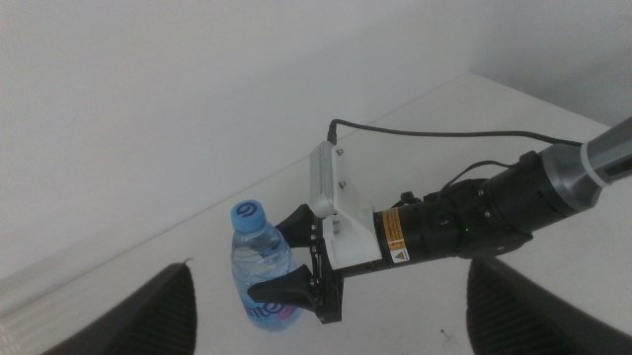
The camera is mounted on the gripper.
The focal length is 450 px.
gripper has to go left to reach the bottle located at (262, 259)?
yes
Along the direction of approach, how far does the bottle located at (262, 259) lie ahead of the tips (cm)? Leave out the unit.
27.7
